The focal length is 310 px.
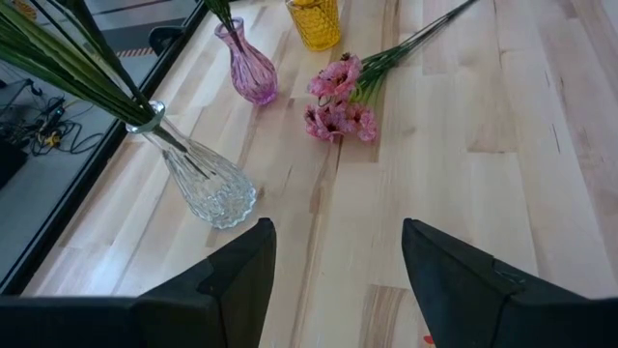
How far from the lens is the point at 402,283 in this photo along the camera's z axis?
25.9 cm

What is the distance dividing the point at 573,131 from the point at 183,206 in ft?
1.369

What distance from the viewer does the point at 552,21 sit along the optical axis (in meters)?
0.379

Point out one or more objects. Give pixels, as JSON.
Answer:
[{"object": "pink glass vase", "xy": [249, 68]}]

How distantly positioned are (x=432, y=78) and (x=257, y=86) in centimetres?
22.2

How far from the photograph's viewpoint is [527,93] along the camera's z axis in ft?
1.086

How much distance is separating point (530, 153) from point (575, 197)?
0.054m

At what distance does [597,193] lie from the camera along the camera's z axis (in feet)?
0.840

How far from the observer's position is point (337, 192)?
1.072ft

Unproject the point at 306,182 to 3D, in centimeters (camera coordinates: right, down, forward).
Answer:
(-0.6, 0.6, 34.6)

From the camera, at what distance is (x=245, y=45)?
387 mm

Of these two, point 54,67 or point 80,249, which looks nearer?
point 54,67

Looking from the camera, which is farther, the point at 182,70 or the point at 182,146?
the point at 182,70

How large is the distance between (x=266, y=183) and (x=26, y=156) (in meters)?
2.654

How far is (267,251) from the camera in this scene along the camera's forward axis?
0.092m

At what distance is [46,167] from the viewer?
80.32 inches

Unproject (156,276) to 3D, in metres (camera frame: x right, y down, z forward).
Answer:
(-0.164, 0.106, 0.330)
